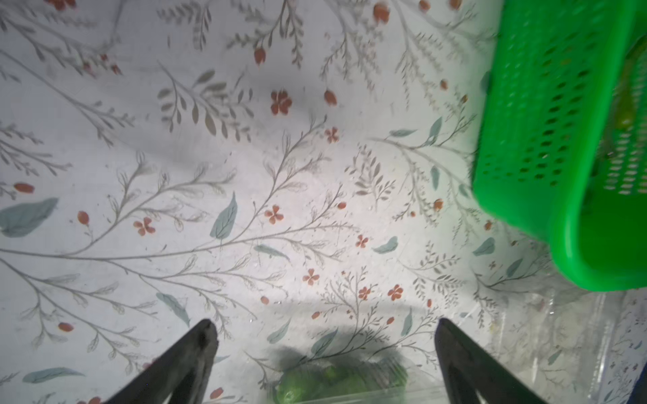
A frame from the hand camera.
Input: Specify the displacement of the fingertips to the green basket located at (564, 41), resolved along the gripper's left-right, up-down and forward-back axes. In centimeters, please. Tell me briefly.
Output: Roughly 16.9 cm right, 11.1 cm up and 12.6 cm forward.
